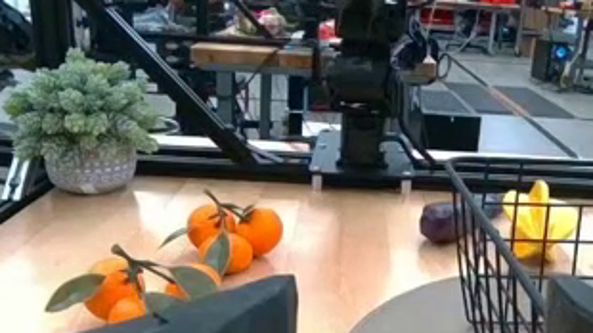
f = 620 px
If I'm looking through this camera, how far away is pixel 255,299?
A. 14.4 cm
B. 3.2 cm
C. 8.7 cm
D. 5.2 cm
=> C
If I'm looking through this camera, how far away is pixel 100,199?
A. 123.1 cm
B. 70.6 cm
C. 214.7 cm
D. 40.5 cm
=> B
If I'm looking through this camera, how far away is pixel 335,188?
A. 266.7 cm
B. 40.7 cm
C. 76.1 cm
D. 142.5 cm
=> C
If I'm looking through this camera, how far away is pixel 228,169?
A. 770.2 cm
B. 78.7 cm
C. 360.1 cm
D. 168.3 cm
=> B
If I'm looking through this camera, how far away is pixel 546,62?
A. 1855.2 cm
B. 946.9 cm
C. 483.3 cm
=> C
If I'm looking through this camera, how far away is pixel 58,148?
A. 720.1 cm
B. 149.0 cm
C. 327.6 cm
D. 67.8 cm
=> D
